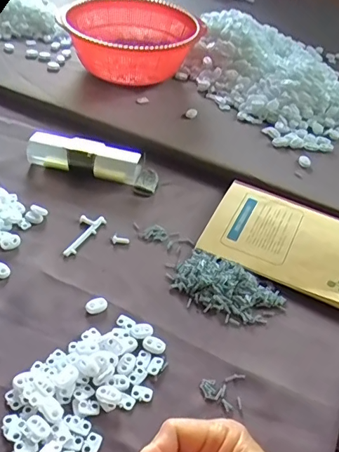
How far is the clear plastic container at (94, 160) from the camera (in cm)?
61.3
